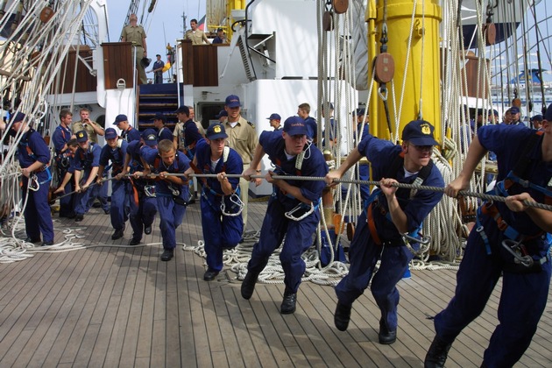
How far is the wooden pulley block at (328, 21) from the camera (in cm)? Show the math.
Endpoints: (327, 10), (327, 31)
Physical size ≈ 21.5 cm
Size in pixels = 31 - 10 = 21 px
Focal length ≈ 620 px
Depth = focal length · physical size / size in pixels = 620 · 21.5 / 21 = 634.8 cm
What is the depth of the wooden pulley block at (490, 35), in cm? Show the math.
Endpoints: (489, 22), (491, 45)
Physical size ≈ 23.5 cm
Size in pixels = √((491 - 489)² + (45 - 22)²) = 23 px
Depth = focal length · physical size / size in pixels = 620 · 23.5 / 23 = 633.5 cm
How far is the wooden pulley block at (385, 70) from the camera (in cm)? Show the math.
Endpoints: (383, 52), (384, 83)
Physical size ≈ 28.8 cm
Size in pixels = √((384 - 383)² + (83 - 52)²) = 31 px
Depth = focal length · physical size / size in pixels = 620 · 28.8 / 31 = 576.0 cm
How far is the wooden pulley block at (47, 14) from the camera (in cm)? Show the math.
Endpoints: (52, 8), (40, 21)
Physical size ≈ 22.4 cm
Size in pixels = √((52 - 40)² + (21 - 8)²) = 18 px
Depth = focal length · physical size / size in pixels = 620 · 22.4 / 18 = 771.6 cm
